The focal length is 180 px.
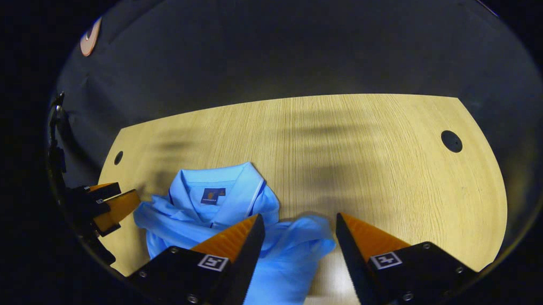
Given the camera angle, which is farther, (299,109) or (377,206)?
(299,109)

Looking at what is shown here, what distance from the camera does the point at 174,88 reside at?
1.040 ft

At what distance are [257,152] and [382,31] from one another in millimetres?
308

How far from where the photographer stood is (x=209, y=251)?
86mm

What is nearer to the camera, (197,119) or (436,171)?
(436,171)

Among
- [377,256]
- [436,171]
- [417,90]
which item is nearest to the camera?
[377,256]

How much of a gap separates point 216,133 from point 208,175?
0.369ft

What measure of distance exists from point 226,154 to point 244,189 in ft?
0.30

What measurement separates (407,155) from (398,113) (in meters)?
0.12

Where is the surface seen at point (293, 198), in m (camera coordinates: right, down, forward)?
(0.028, 0.071, 0.222)

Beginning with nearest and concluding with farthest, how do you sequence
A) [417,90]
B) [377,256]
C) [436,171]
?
[377,256], [436,171], [417,90]

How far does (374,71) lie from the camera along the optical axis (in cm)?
24.4

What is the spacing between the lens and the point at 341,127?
0.28m

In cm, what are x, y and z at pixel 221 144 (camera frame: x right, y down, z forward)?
(-9.6, -1.7, 31.6)

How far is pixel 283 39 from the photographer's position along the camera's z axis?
0.687 ft

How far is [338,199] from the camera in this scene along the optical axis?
0.674 ft

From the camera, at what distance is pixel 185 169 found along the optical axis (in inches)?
11.14

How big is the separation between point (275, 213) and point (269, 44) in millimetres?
282

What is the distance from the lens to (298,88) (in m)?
0.32

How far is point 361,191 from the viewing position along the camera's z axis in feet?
0.67

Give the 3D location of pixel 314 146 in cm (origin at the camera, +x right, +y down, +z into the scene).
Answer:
(6.8, -1.1, 26.7)

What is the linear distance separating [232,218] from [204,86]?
11.46 inches
